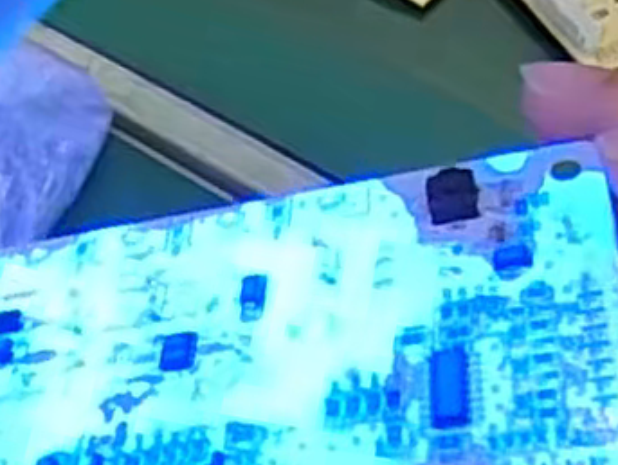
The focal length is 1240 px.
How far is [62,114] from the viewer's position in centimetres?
32.1

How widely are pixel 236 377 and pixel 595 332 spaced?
0.044 meters

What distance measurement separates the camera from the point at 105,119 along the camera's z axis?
0.329 m

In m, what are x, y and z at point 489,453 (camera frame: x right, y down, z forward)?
(0.019, 0.024, 0.134)

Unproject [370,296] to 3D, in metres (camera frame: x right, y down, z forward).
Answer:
(0.008, 0.008, 0.155)

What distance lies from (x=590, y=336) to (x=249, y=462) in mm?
41

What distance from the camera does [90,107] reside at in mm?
327

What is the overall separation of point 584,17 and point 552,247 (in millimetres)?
203

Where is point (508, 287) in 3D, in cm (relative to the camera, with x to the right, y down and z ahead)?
(2.4, 0.7, 14.9)

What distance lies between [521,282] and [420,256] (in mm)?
14

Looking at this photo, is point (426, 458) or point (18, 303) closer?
point (426, 458)

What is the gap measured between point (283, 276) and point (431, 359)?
26 millimetres

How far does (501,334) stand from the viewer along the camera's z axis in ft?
0.474

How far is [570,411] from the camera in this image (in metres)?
0.134

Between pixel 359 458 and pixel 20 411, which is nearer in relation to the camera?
pixel 359 458

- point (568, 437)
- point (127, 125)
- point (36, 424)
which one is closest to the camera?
point (568, 437)

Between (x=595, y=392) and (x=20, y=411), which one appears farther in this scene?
(x=20, y=411)

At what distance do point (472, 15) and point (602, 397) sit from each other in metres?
0.233

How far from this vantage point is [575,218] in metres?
0.154

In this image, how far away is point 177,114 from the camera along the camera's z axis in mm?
334

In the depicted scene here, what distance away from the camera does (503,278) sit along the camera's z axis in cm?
15.1

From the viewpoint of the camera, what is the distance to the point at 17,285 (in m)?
0.177

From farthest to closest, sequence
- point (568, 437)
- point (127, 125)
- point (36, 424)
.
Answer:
point (127, 125) > point (36, 424) > point (568, 437)
